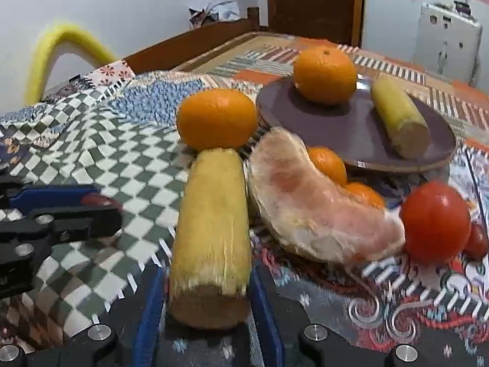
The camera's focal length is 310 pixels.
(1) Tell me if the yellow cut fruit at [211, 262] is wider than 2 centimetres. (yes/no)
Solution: yes
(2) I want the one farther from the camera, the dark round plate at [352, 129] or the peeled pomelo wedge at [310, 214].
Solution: the dark round plate
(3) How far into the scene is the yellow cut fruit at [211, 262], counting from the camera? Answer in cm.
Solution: 12.4 centimetres
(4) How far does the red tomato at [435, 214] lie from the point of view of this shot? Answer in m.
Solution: 0.132 metres
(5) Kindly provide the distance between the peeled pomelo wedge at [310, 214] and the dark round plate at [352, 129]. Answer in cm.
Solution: 14.4 centimetres
